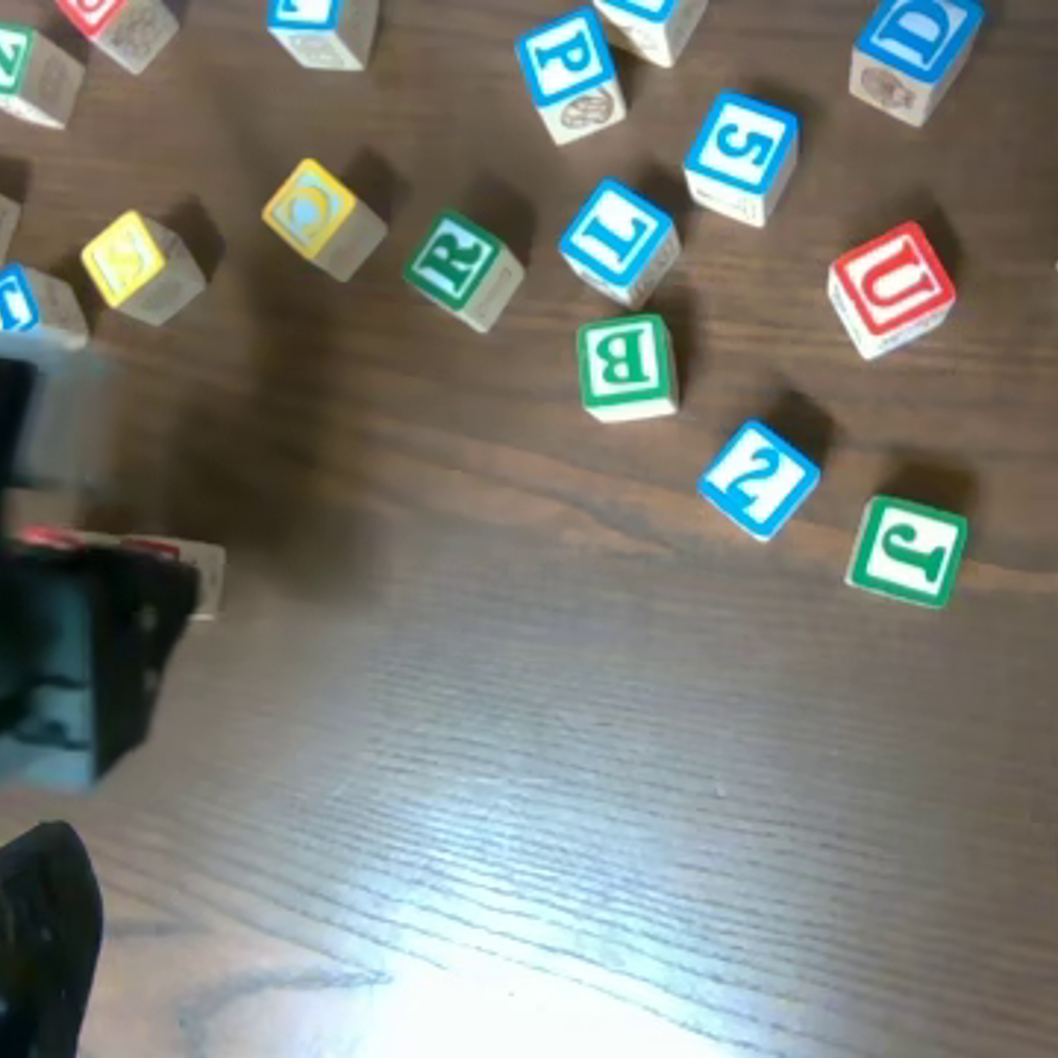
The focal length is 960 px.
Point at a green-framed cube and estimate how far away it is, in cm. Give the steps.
Position in the image: (912, 542)
Edges: (860, 538), (959, 566)
Size in the image = sqrt((959 - 860)^2 + (566 - 538)^2) = 103 px
True size ≈ 3.1 cm
Distance = focal length * true size / size in the image = 960 * 3.1 / 103 = 28.9 cm
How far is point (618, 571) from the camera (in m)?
0.354
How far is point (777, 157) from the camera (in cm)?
31.8
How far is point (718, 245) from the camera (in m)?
0.352
